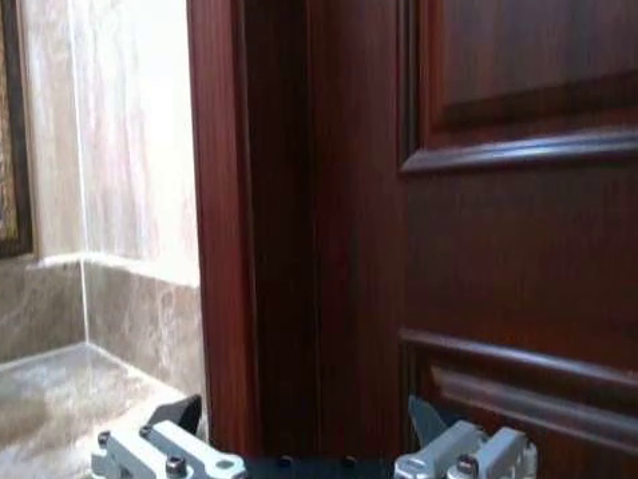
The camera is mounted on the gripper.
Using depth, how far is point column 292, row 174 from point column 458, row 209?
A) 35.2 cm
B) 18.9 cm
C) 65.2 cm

B)

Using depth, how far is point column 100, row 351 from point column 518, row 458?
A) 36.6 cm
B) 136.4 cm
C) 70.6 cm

C)

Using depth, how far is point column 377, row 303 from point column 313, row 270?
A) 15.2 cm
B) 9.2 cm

B)

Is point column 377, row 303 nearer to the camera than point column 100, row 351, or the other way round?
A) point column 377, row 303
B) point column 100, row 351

A)

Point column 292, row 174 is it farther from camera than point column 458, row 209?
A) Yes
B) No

A)

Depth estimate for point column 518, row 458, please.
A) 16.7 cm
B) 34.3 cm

A)

